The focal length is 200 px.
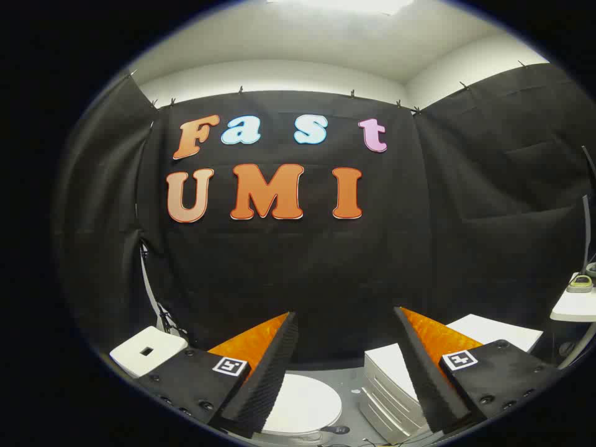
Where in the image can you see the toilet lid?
(303, 406)

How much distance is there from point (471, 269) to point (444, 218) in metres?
0.468

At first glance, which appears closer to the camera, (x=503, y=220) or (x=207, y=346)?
(x=503, y=220)

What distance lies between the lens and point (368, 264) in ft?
3.808

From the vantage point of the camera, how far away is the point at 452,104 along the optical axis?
1011 mm

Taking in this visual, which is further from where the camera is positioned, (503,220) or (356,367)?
(356,367)

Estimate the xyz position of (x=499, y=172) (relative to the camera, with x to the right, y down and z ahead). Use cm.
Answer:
(117.5, -38.8, 73.5)

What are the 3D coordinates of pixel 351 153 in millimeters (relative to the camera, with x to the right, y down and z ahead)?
(336, -540, 1254)

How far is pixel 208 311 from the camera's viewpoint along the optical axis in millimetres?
1111

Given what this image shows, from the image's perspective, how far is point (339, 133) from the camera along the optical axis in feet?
4.170

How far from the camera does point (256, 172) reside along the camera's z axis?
1.167 meters

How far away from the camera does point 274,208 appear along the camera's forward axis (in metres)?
1.152

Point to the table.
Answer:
(577,307)

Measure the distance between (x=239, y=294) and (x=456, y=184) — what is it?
164.3 centimetres

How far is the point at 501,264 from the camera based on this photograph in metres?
0.694

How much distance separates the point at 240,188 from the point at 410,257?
1184 mm

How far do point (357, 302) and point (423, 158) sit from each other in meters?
1.374

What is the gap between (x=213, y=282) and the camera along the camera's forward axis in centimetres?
111.2

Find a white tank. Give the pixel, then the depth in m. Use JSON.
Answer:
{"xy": [388, 382], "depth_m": 0.336}
